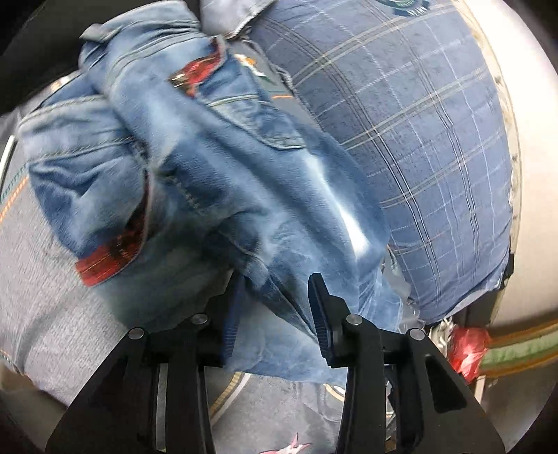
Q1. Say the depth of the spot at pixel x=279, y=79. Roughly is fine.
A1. 31 centimetres

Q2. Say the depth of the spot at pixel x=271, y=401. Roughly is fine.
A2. 17 centimetres

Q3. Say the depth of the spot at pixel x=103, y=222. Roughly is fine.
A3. 8 centimetres

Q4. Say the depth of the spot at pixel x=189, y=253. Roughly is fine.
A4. 12 centimetres

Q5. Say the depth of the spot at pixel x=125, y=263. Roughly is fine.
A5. 9 centimetres

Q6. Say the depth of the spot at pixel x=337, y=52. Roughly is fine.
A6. 26 centimetres

